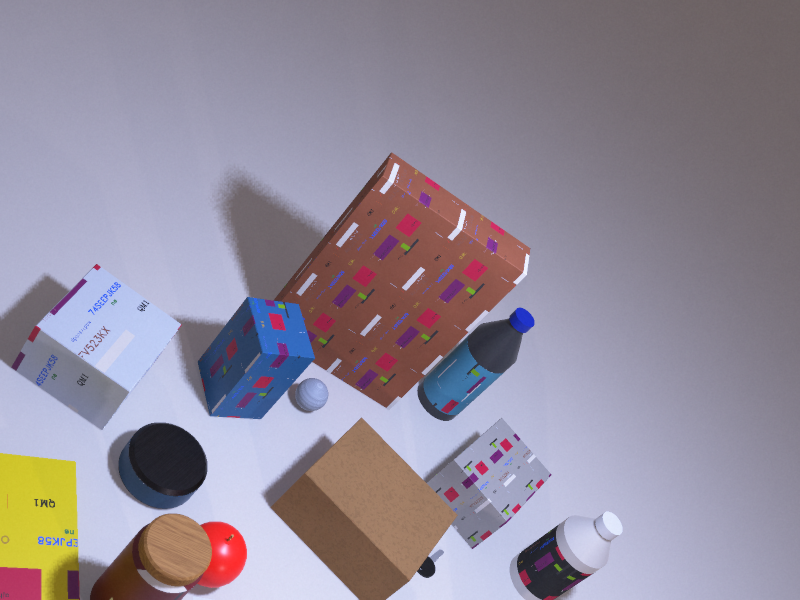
To fit around the box seen at x=401, y=281, the fingers should spread 20.4 cm.
The depth at the ball seen at x=311, y=394 is 118.1 cm.
The ball seen at x=311, y=394 is roughly 3.8 cm across.
The key seen at x=429, y=565 has a depth from the camera of 116.2 cm.
